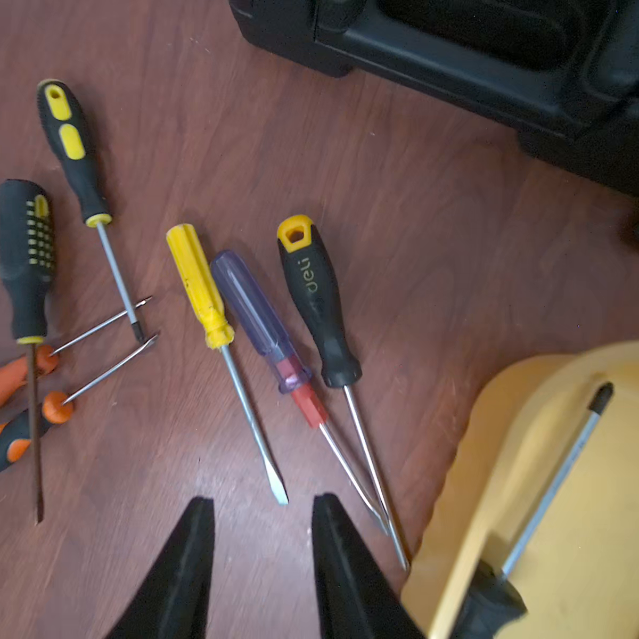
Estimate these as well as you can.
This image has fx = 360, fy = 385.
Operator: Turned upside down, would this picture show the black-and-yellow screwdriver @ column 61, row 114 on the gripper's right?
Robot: Yes
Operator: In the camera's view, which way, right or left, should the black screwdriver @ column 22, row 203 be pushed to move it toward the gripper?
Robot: Right
